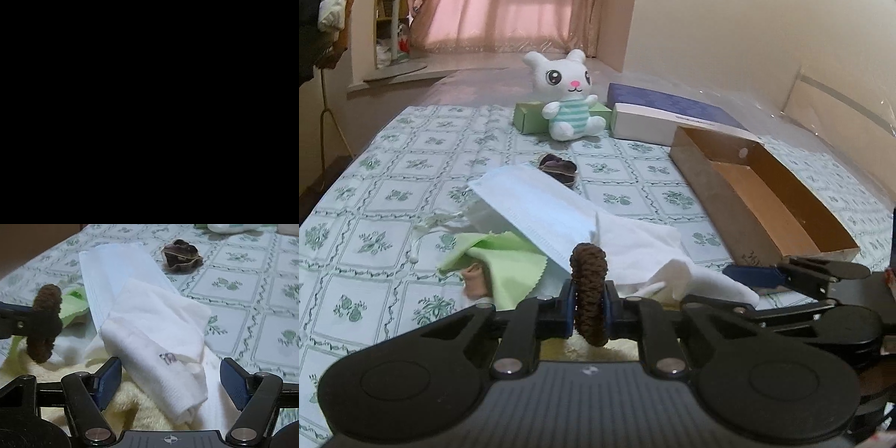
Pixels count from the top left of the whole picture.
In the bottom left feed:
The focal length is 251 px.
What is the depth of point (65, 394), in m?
0.08
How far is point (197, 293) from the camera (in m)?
0.32
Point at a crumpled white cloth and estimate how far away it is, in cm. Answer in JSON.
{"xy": [158, 329], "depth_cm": 19.2}
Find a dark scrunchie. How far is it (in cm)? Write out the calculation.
Location: (183, 256)
Edges: (166, 264), (197, 249)
Size in pixels = sqrt((197 - 166)^2 + (264 - 249)^2) = 34 px
Real size: about 5.2 cm
Depth = focal length * real size / size in pixels = 251 * 5.2 / 34 = 38.4 cm
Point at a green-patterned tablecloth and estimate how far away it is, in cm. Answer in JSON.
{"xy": [238, 279], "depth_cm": 33.6}
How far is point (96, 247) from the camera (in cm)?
32.2
